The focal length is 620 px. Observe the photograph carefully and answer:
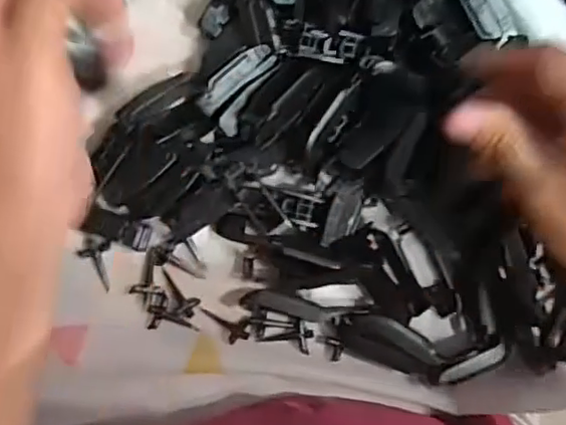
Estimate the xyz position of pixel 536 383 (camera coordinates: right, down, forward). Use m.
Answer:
(0.140, 0.095, 0.351)

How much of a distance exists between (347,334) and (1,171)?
207 mm

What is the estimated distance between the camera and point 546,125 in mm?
261

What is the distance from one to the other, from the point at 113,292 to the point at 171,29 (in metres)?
0.157

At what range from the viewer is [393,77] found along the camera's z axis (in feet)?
1.095

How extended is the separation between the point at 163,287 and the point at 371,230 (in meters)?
0.124

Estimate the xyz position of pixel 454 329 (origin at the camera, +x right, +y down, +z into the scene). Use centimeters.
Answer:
(9.7, 6.7, 35.8)

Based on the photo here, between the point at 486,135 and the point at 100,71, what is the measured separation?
17.2 cm

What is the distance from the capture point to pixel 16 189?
23.1 cm

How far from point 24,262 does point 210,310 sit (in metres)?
0.134

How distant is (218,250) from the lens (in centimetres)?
36.0

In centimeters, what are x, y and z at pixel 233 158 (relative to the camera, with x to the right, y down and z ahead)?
(-2.8, -3.0, 33.8)

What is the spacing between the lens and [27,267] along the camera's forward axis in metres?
0.245

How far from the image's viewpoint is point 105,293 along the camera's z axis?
347 mm

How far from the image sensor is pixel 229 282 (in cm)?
36.0

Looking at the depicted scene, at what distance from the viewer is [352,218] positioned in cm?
34.8

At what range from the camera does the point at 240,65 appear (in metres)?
0.329

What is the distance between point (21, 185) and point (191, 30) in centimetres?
16.9
